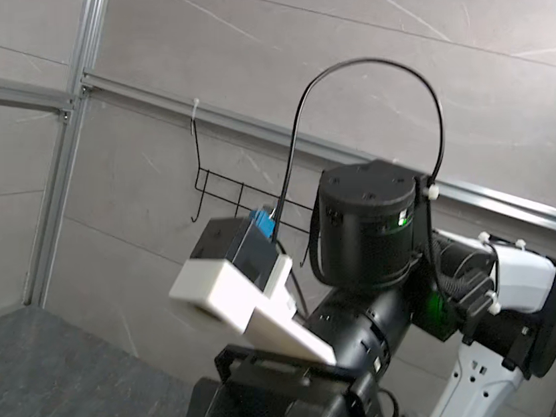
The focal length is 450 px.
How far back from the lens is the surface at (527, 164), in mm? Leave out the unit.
735
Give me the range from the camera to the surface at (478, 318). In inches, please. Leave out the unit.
12.8
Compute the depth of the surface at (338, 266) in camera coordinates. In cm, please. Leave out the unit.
27.8
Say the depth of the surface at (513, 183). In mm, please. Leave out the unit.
743
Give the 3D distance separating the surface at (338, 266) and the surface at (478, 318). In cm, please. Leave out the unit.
11.9
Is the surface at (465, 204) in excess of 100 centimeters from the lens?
No.
